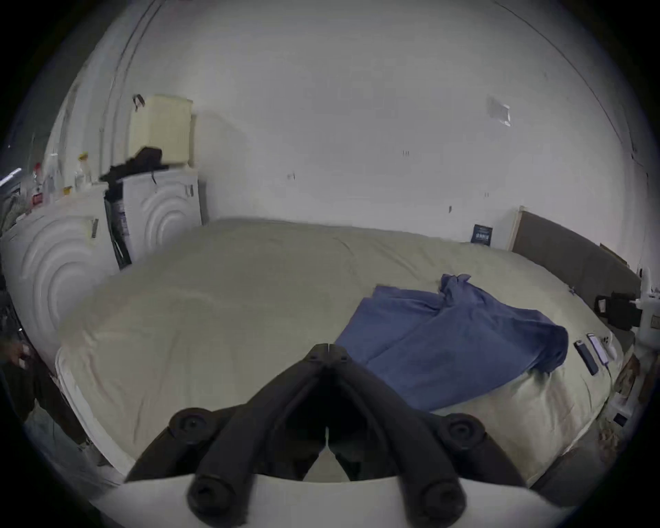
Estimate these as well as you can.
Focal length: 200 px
| more distant: pixel 369,114 or pixel 407,391 | Pixel 369,114. |
| pixel 252,160 distance from viewpoint | 1012 millimetres. |
| viewer distance to pixel 200,322 | 322 millimetres. |
| depth gap pixel 174,153 vs pixel 364,374 | 716 millimetres. |
